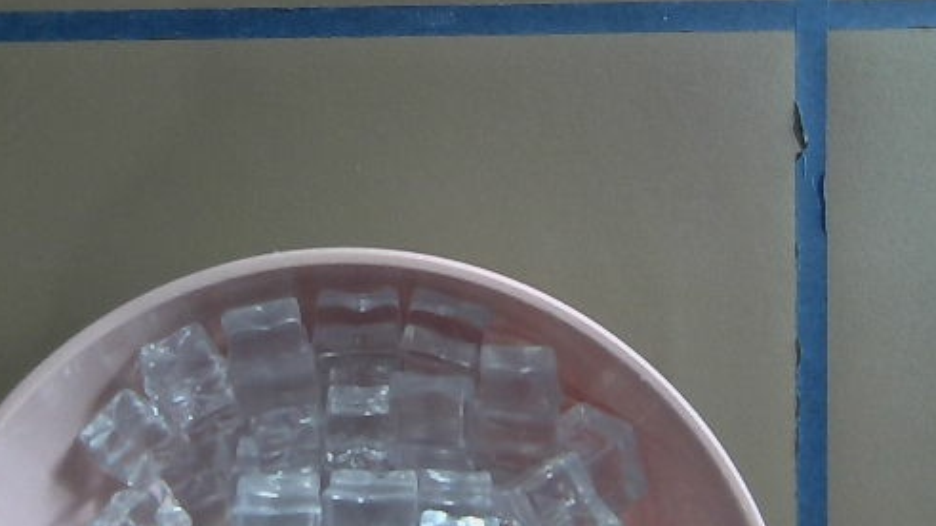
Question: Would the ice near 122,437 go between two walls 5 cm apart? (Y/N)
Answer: Y

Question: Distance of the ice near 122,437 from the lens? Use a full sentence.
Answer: From the viewpoint of this photo, the ice near 122,437 is 24 cm away.

